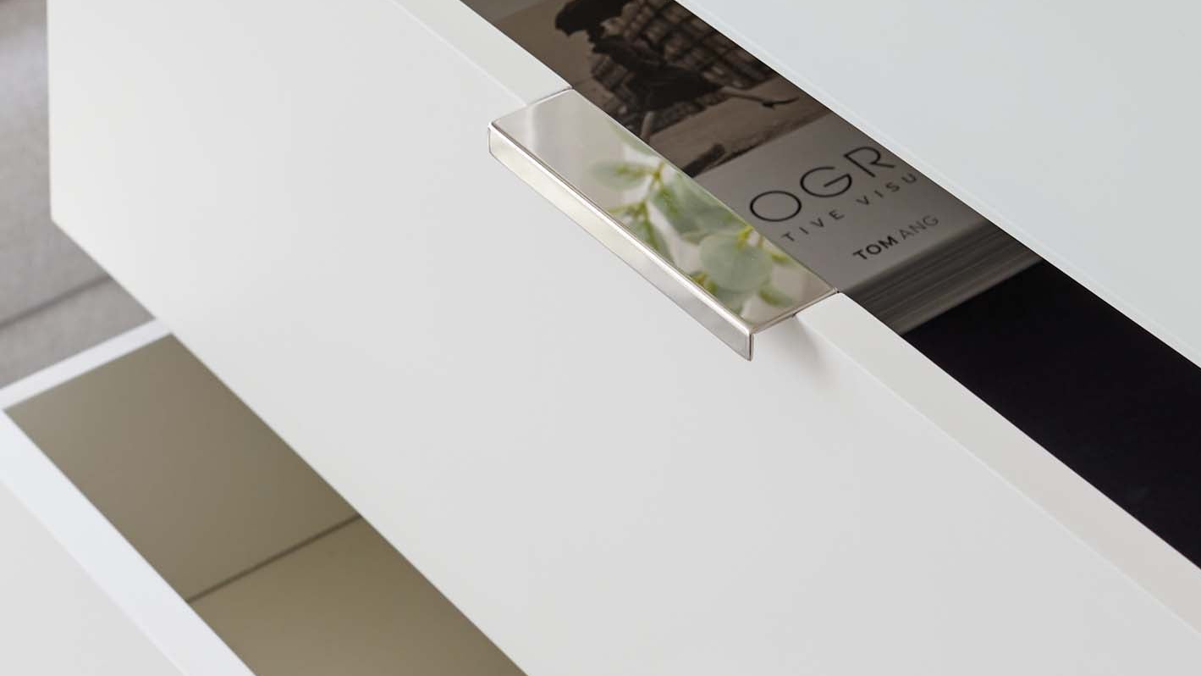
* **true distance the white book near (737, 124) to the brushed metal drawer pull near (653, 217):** 0.194m
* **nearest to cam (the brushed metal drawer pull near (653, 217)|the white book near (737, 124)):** the brushed metal drawer pull
